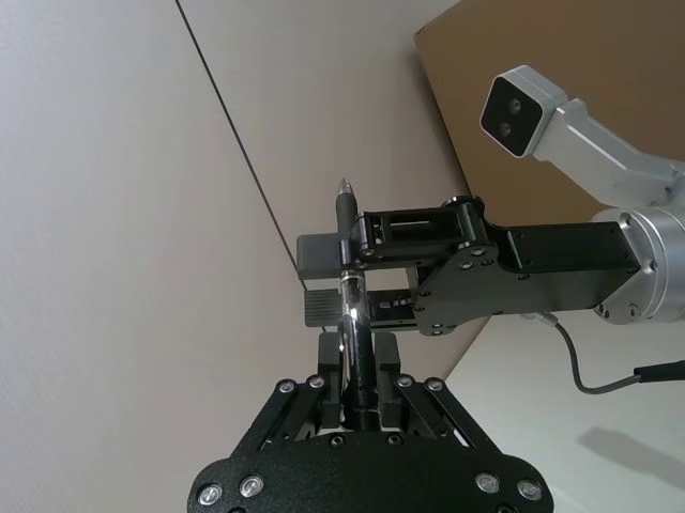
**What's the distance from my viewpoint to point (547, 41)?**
0.577 m

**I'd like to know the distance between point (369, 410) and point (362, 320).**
0.037 m

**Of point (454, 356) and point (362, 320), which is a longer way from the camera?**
point (454, 356)

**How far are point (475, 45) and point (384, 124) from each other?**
0.181 m

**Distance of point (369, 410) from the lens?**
0.160 m

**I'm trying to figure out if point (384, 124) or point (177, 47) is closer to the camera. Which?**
point (177, 47)

